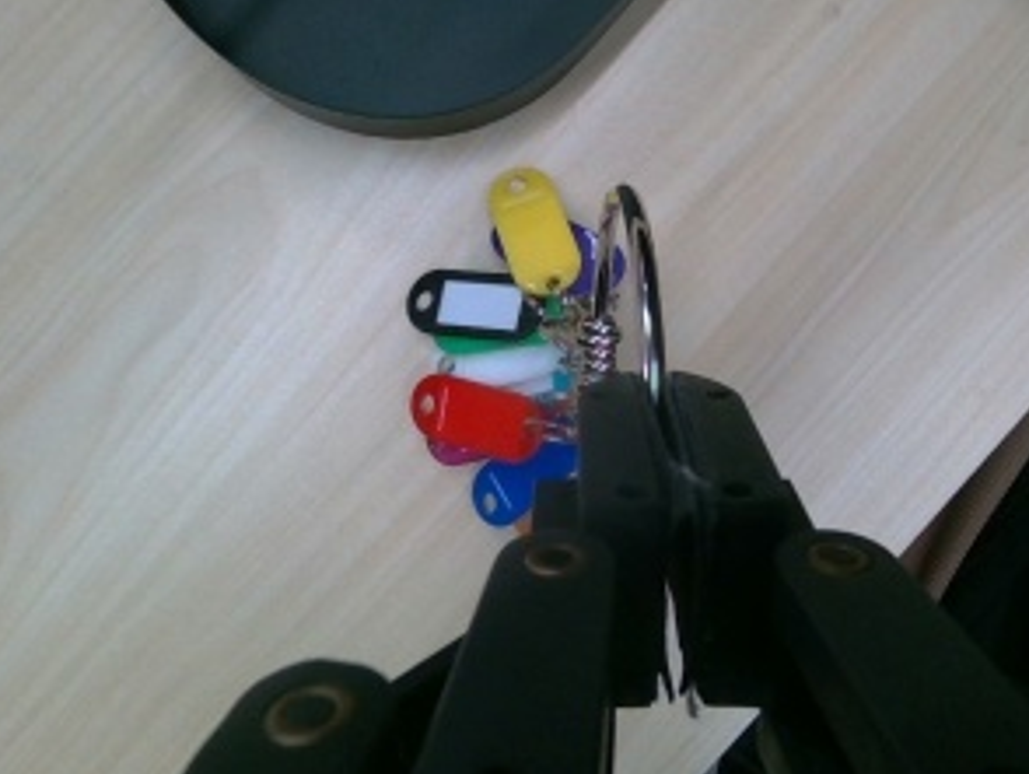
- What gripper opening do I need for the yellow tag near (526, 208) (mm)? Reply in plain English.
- The width across the yellow tag near (526, 208) works out to 21 millimetres.
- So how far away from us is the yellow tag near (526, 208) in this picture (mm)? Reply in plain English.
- From the lens, the yellow tag near (526, 208) is about 235 millimetres away.
